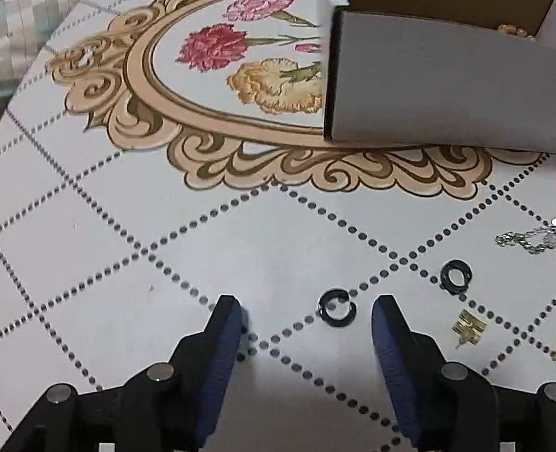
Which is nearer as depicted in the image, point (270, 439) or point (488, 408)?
point (488, 408)

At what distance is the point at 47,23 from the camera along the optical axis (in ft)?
0.828

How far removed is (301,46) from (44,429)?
0.215m

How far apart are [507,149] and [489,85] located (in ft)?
0.178

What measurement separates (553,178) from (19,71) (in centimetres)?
40.7

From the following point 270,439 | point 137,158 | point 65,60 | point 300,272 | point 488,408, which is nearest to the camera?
point 488,408

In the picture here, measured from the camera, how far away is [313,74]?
7.16 inches

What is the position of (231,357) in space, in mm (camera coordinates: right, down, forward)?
(-15, 41, 105)

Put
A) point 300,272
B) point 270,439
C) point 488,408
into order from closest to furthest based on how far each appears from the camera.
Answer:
point 488,408
point 270,439
point 300,272

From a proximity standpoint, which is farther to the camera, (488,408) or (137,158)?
(137,158)

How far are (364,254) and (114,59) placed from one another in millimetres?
200

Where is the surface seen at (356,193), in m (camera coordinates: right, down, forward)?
(0.034, -0.014, 0.150)

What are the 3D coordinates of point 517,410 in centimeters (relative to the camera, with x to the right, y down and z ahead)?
(5.6, 4.6, 6.3)

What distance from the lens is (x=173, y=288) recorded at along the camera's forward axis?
0.137 meters

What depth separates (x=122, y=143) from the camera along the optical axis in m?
0.170

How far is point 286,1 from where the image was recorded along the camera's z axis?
217 millimetres

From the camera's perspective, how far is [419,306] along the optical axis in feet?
0.421

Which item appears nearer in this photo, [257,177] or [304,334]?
[304,334]

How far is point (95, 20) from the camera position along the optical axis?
0.752 ft

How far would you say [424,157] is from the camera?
0.156 metres

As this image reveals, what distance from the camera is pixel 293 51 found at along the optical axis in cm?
19.1

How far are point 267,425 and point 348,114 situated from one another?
0.417ft

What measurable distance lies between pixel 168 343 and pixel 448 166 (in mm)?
145
